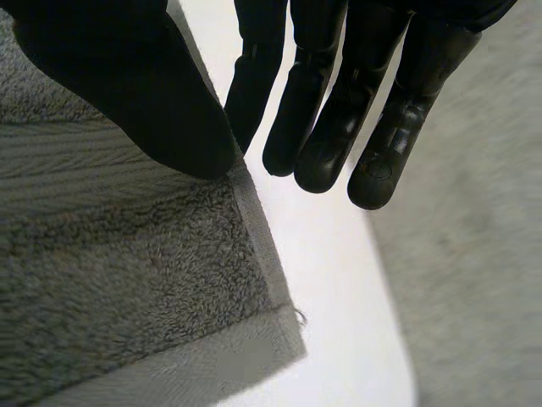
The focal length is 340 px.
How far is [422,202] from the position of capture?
1.719 feet

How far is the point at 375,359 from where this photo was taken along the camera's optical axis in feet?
1.578

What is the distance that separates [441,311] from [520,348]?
0.105 meters

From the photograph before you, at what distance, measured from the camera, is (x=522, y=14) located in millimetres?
439

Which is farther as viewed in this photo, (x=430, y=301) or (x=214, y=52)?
(x=430, y=301)

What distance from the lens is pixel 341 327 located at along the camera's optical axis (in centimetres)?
43.8

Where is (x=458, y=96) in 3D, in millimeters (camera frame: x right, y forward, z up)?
(280, 486, 153)

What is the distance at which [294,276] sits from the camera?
0.387 m

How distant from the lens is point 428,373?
21.18 inches

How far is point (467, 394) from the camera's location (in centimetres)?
51.0

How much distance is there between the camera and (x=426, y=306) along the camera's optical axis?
53.2cm

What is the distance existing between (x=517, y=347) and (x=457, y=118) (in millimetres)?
339

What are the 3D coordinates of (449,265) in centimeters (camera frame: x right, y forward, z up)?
(27.9, 51.0, -10.0)

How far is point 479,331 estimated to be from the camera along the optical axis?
0.494 meters

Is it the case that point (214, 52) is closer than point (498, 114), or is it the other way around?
point (214, 52)

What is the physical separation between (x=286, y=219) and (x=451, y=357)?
1.212 ft

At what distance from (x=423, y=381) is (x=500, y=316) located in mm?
166

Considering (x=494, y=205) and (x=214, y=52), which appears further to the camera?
(x=494, y=205)

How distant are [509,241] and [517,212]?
42mm

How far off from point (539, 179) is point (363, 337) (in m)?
0.320

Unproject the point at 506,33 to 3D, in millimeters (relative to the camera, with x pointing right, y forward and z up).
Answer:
(324, 450, 228)
